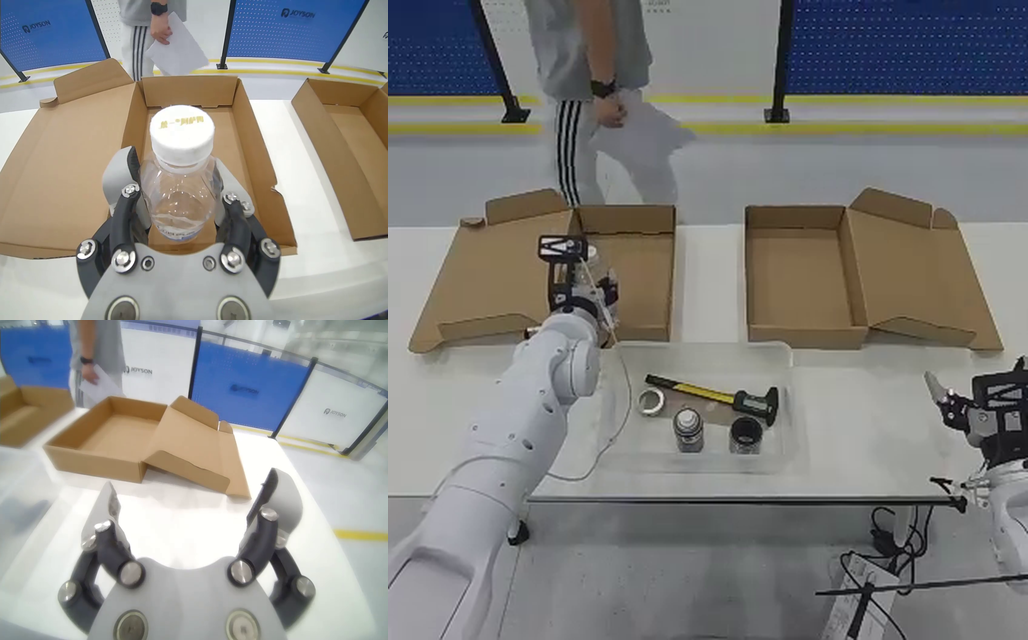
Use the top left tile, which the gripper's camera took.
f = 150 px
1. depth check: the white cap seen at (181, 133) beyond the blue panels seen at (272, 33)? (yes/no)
no
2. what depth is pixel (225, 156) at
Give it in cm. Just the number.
28.1
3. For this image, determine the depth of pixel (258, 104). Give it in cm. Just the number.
35.3
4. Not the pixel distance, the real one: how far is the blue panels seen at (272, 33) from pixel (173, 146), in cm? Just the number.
241.6
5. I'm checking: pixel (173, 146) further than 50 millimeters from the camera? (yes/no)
yes
